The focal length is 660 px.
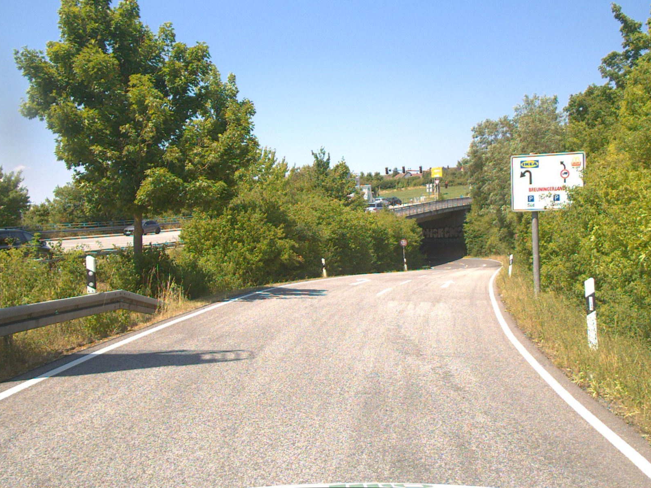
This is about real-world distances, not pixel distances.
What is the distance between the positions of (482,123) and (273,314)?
148ft

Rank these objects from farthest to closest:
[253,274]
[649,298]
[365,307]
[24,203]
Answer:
[24,203]
[253,274]
[365,307]
[649,298]

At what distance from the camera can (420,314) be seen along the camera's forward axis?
13.4 metres

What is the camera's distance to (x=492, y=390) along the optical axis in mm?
6775

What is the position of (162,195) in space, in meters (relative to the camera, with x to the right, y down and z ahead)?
(-3.72, -1.06, 15.11)

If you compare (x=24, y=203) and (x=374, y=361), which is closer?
(x=374, y=361)

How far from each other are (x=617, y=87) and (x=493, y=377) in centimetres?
2428

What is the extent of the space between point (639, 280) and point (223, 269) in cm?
1562

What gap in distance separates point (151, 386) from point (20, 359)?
217cm

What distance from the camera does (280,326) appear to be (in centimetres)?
1131

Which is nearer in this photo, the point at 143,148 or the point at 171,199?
the point at 143,148

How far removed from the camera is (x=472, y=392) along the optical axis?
22.0ft

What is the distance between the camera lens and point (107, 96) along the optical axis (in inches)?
633

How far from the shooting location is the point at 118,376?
715cm

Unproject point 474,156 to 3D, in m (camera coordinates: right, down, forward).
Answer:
(11.96, -6.67, 52.27)

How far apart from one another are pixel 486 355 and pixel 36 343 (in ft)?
19.2

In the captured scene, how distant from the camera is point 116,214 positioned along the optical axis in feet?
56.2

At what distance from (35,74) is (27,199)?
1889 inches

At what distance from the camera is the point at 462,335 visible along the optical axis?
34.9 ft

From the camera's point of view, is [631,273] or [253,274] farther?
[253,274]

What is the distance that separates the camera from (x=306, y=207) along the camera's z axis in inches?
1368

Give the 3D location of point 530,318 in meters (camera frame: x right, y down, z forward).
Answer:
(3.77, 1.31, 11.97)

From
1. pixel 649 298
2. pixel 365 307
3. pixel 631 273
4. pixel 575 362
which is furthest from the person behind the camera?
pixel 365 307
